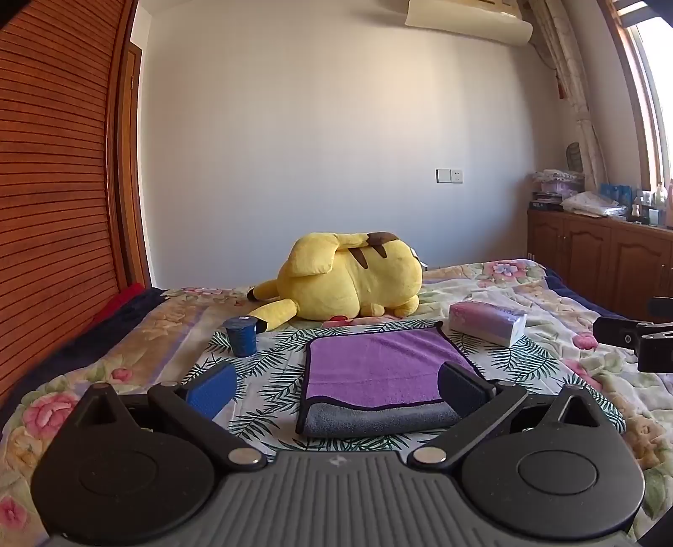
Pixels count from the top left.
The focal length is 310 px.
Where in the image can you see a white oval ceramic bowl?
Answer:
No white oval ceramic bowl in this image
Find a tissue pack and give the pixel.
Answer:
x=488, y=322
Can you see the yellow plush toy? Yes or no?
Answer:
Yes
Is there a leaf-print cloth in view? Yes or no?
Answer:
Yes
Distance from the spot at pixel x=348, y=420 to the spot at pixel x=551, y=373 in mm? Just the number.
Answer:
361
